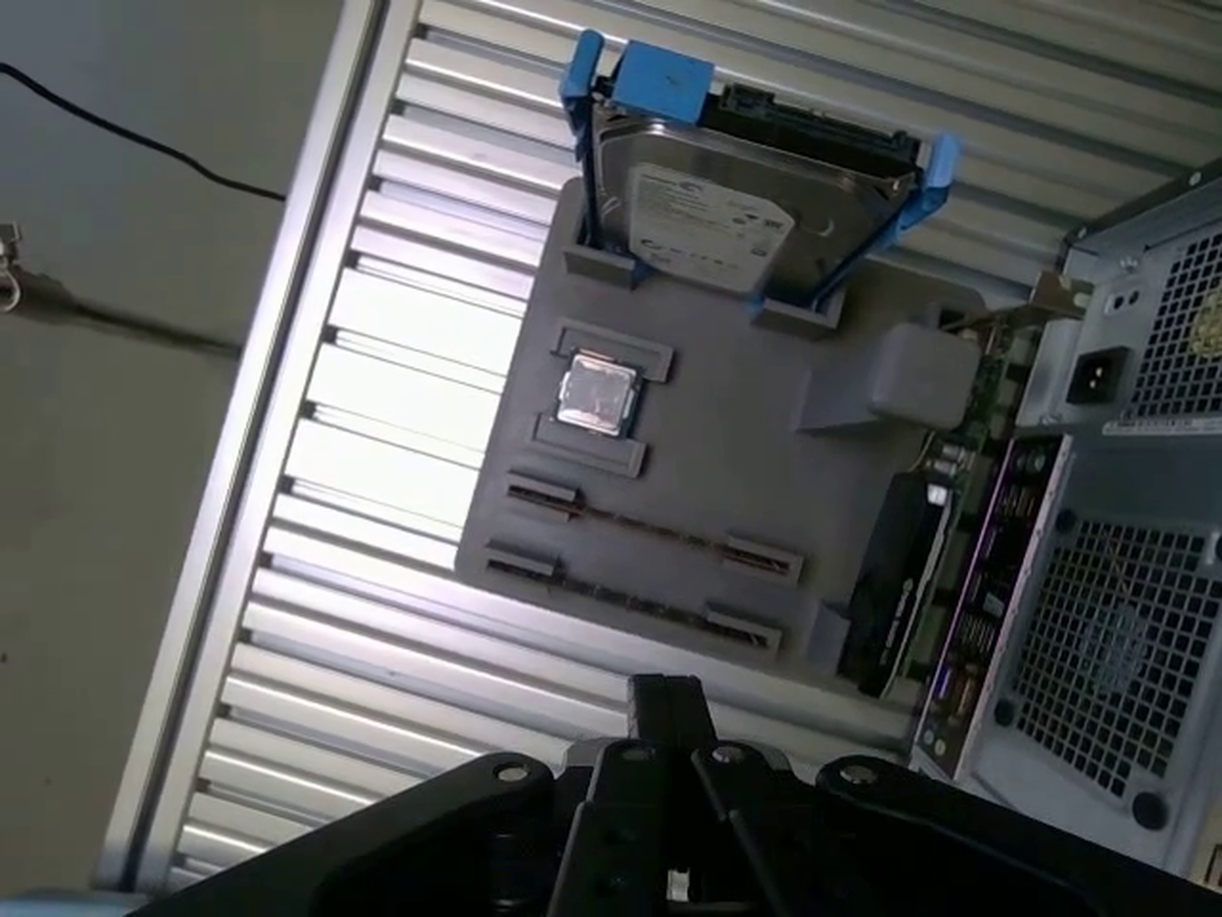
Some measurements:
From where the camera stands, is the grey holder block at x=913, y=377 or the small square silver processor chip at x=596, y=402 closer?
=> The grey holder block
